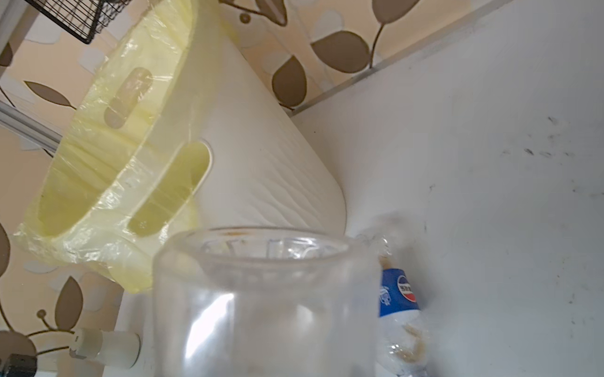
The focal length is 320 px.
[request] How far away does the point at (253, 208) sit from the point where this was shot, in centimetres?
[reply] 29.8
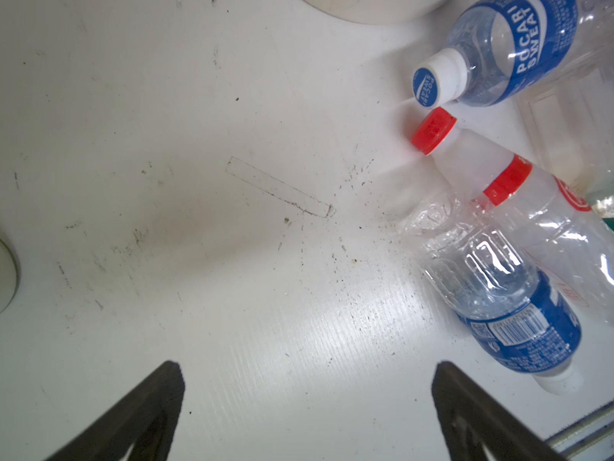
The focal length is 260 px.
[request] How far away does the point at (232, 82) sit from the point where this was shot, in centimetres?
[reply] 19.0
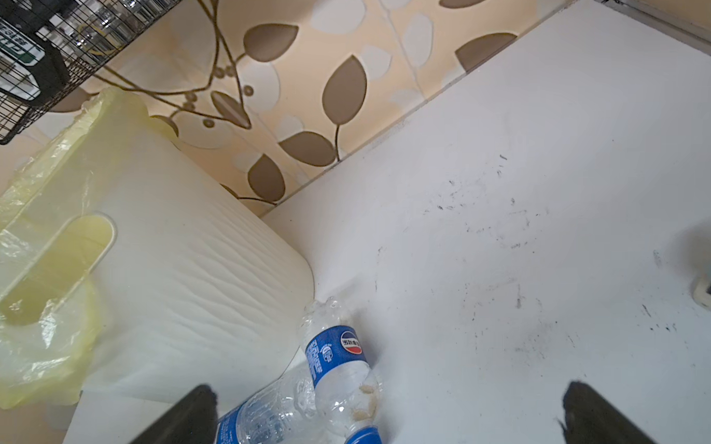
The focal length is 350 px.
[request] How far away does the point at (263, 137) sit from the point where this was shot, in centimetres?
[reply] 61.4
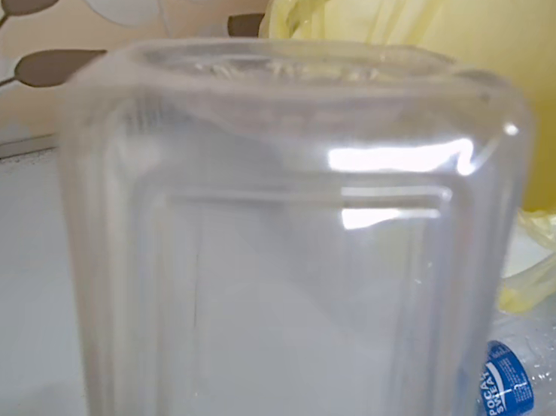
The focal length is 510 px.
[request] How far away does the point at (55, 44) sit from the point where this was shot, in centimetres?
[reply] 55.6
